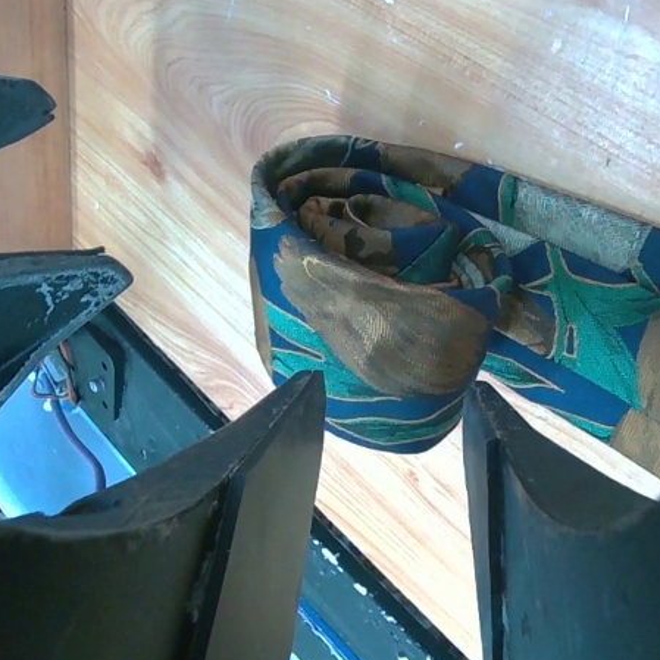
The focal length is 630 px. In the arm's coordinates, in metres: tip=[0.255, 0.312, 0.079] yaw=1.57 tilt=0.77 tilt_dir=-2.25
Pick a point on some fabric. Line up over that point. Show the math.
Fabric: pixel (377, 288)
Spot straight below the gripper: (409, 374)
Gap right in the image ≈ -0.008 m
Gap up in the image ≈ 0.021 m
Image right, in the arm's axes = (cos(yaw), sin(yaw)) = (cos(1.57), sin(1.57)) = (0.001, 1.000)
Image up, in the arm's axes = (-sin(yaw), cos(yaw)) = (-1.000, 0.001)
Move = gap right * image right + gap up * image up = -0.008 * (0.001, 1.000) + 0.021 * (-1.000, 0.001) = (-0.021, -0.008) m
New position = tip + move = (0.255, 0.312) + (-0.021, -0.008) = (0.234, 0.304) m
Length of the move = sqrt((-0.021)^2 + (-0.008)^2) = 0.022 m
Already lined up (within 0.02 m)? 0.022 >= 0.02, so no
